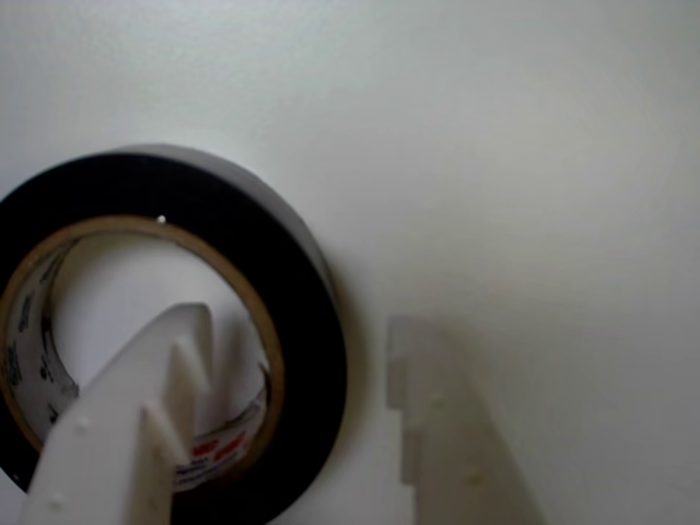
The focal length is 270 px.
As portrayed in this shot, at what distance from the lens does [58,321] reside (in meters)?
0.109

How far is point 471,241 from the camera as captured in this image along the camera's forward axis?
100 millimetres

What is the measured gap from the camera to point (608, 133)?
9.1cm

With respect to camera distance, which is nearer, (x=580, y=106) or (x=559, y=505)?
(x=580, y=106)

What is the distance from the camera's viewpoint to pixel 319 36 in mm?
88

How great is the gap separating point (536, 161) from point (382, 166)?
0.175 feet

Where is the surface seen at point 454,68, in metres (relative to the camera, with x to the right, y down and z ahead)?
(0.037, -0.064, 0.088)

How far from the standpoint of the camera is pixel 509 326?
0.106 meters

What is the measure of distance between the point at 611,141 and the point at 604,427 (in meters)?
0.117

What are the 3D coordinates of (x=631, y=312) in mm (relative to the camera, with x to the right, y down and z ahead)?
(113, 19, 104)

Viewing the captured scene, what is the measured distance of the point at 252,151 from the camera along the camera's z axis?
0.096 metres

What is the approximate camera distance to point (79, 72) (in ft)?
0.303

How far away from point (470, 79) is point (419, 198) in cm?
4.1

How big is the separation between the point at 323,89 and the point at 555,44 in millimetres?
77

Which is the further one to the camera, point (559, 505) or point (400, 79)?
point (559, 505)

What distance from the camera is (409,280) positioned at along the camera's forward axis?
0.104 meters
